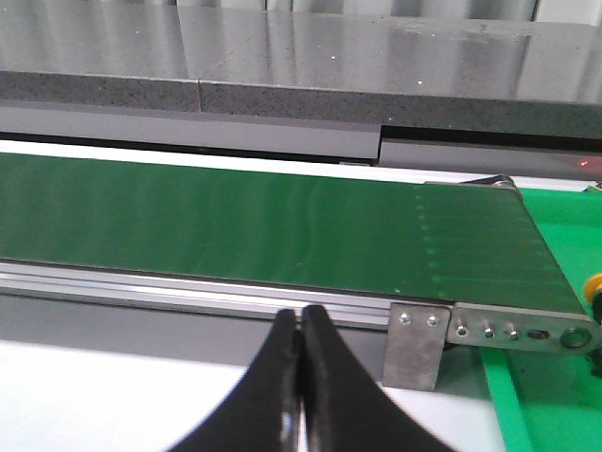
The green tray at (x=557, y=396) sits 30.3 centimetres from the camera.
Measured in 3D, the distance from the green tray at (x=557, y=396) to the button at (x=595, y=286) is 10.6 centimetres.
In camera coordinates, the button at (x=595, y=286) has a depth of 36.3 centimetres.
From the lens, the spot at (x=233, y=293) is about 28.8 centimetres away.
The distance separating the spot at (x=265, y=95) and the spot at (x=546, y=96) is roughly 32.3 centimetres.
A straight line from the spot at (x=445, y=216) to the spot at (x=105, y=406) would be 26.7 centimetres long.
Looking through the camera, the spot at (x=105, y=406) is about 29.3 centimetres away.
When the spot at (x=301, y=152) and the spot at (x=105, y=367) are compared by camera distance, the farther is the spot at (x=301, y=152).
